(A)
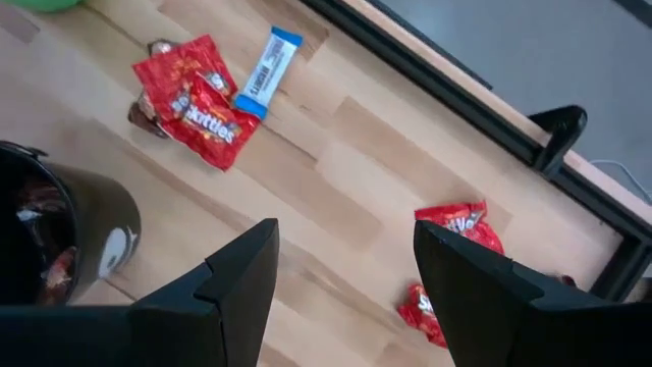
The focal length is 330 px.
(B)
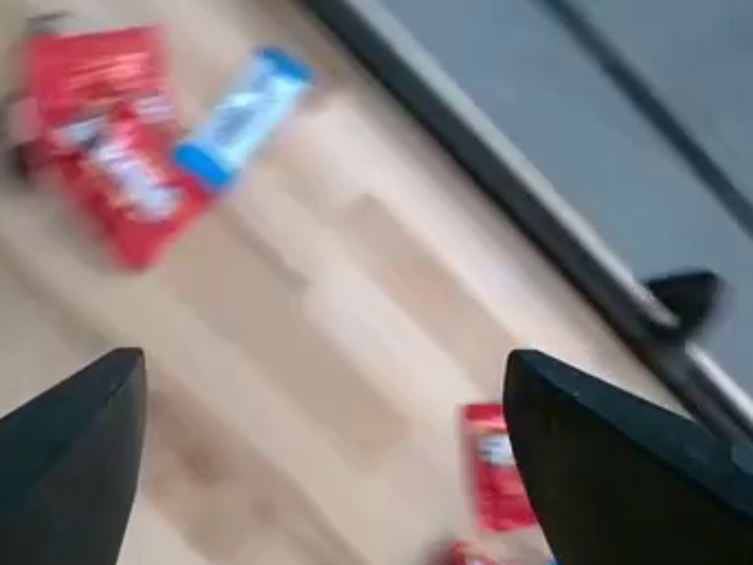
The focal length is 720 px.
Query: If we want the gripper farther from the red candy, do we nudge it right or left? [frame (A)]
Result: right
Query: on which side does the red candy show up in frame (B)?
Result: right
